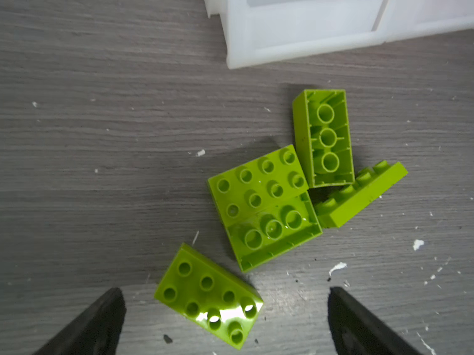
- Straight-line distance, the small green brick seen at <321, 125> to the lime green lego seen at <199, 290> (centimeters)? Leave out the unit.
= 13.4
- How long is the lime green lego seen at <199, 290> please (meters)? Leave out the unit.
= 0.063
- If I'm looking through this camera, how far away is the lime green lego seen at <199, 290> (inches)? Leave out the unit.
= 5.2
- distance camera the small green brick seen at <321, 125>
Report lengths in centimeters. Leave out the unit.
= 15.2
